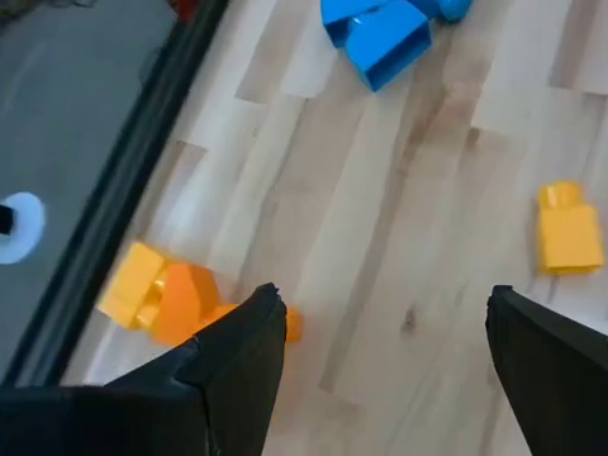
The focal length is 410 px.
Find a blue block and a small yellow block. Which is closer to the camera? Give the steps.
Blue block: at (388, 42), depth ≈ 31.6 cm
Small yellow block: at (570, 248), depth ≈ 24.4 cm
Depths: 24.4 < 31.6
Closer to the camera: small yellow block
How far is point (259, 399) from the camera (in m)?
0.08
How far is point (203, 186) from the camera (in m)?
0.37
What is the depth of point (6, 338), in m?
1.53
